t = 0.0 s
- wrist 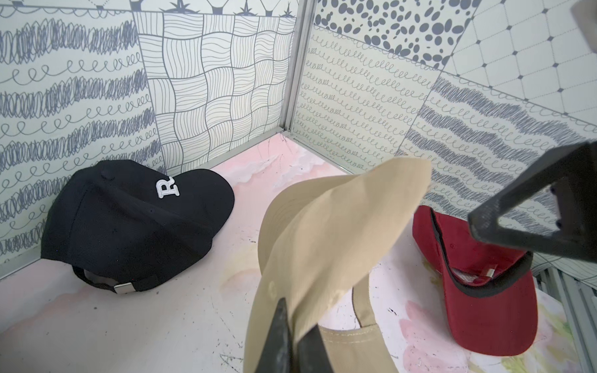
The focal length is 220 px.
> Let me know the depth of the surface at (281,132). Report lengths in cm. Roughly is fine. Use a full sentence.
From the viewpoint of this photo, the surface at (281,132) is 69cm away.
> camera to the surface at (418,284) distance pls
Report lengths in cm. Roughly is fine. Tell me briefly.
From the lens, the surface at (418,284) is about 40cm away.
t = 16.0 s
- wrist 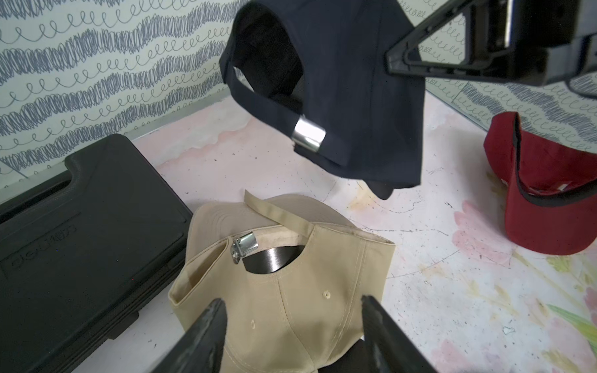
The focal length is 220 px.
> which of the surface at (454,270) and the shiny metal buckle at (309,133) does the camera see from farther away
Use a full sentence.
Ranking the surface at (454,270) and the shiny metal buckle at (309,133) by depth, the farther comes out as the surface at (454,270).
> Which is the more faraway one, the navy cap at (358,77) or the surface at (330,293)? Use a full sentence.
Out of the navy cap at (358,77) and the surface at (330,293), the one further from the camera is the surface at (330,293).
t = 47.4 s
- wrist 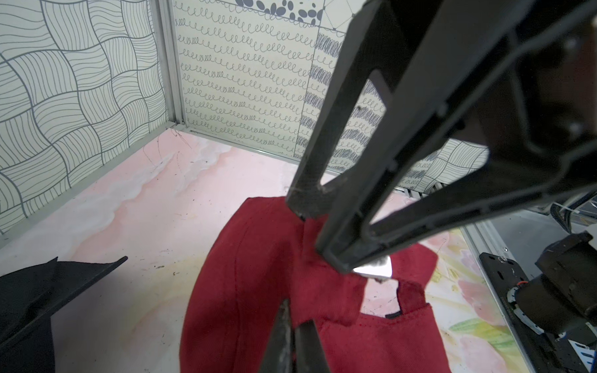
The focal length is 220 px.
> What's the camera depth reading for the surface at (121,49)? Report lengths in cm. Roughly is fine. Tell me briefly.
Measured from the camera, the surface at (121,49) is 42cm away.
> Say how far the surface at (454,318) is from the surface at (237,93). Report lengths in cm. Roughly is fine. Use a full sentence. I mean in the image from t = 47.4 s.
The surface at (454,318) and the surface at (237,93) sit about 60cm from each other.
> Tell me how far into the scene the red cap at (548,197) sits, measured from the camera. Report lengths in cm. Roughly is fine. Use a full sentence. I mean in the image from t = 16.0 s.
In camera coordinates, the red cap at (548,197) has a depth of 38cm.
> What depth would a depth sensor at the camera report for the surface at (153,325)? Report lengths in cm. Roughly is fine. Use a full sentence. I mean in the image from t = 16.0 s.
The image puts the surface at (153,325) at a depth of 25cm.
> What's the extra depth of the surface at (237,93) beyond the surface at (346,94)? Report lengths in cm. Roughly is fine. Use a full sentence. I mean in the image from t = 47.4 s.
From the viewpoint, the surface at (237,93) is farther than the surface at (346,94) by approximately 48cm.
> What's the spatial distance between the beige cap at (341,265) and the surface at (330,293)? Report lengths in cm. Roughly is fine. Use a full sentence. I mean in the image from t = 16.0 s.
The beige cap at (341,265) and the surface at (330,293) are 4cm apart.
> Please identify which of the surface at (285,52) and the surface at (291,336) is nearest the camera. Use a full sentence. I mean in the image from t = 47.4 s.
Depth-wise, of the surface at (285,52) and the surface at (291,336), the nearer is the surface at (291,336).
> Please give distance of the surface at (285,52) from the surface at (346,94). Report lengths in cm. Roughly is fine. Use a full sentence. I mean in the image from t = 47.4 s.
As the crow flies, the surface at (285,52) to the surface at (346,94) is 47cm.
